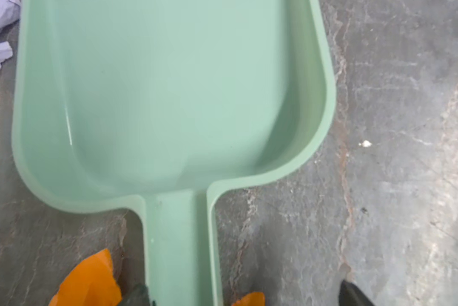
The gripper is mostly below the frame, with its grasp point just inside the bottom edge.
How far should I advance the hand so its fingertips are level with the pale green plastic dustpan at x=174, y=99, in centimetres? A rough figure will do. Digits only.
8
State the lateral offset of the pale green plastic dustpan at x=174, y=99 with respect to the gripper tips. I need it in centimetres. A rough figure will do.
left by 4
